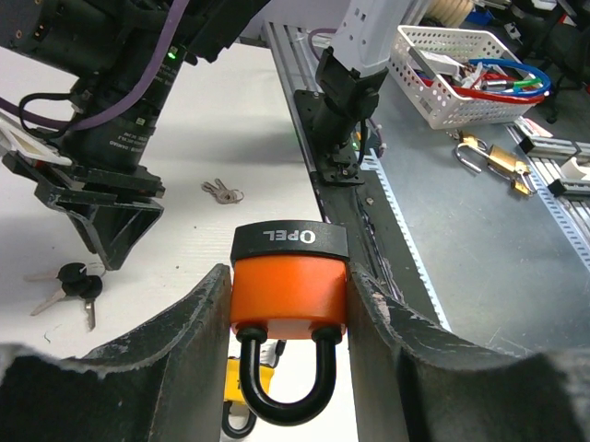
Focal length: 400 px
Query: Check: pixel x=300, y=419 nearer than 20 cm to camera?
Result: Yes
Query: Now determine: pixel x=313, y=237 or pixel x=525, y=20, which is farther from the camera? Reply in plain English.
Result: Pixel x=525, y=20 is deeper.
Query: Estimate depth: pixel x=333, y=208. Reply in plain English.
Result: Close to 54.7 cm.
Query: how far is pixel x=525, y=20 from pixel x=162, y=151 in real life
Reply in plain English.
Result: 397.1 cm
Query: Estimate the distance that separates pixel x=313, y=237 and pixel x=333, y=208. Reply in plain English.
Result: 40.0 cm or so.
Query: Order pixel x=186, y=369 and pixel x=162, y=151 by distance to the camera: which is closest? Reply in plain English.
Result: Pixel x=186, y=369.
Query: Can you tell how far pixel x=192, y=106 is from the camera? Reply in plain English.
Result: Roughly 57.3 cm.
